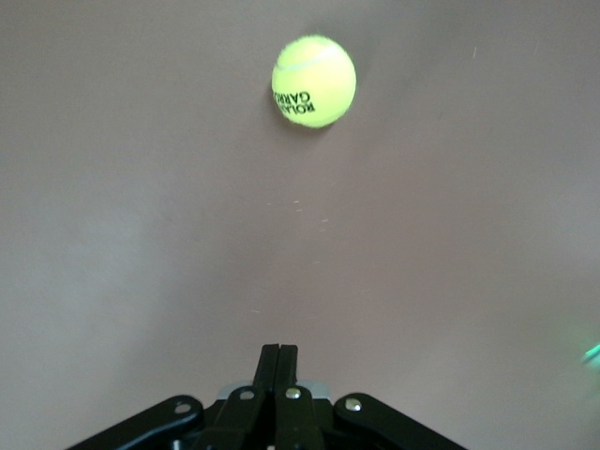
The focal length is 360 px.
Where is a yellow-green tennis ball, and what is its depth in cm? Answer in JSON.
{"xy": [313, 84], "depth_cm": 26.7}
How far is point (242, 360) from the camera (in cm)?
41.2
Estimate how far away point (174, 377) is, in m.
0.406
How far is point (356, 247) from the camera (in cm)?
38.7
